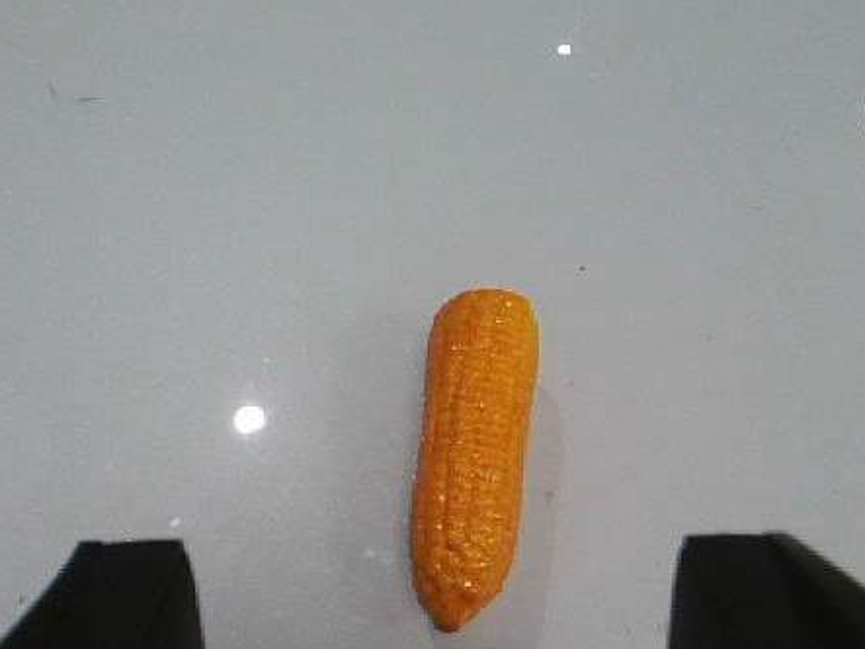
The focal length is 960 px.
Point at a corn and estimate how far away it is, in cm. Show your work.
Pixel: (485, 335)
Endpoints: (456, 627), (489, 291)
Span in the image = √((489 − 456)² + (627 − 291)²) = 338 px
Real span ≈ 12.8 cm
Distance = focal length × real span / span in the image = 960 × 12.8 / 338 = 36.4 cm
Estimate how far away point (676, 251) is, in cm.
44.5
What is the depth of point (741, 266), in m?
0.438
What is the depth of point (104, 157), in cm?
49.1
